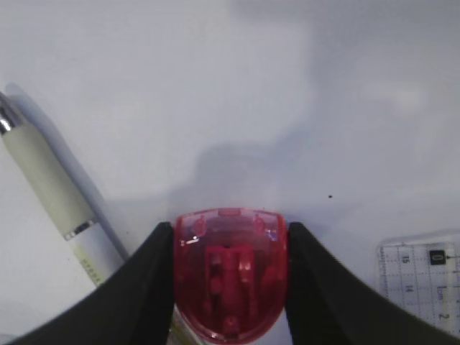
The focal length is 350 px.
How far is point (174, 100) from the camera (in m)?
0.124
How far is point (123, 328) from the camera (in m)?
0.064
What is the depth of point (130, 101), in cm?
12.4
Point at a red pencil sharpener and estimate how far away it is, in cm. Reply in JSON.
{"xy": [230, 270], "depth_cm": 10.5}
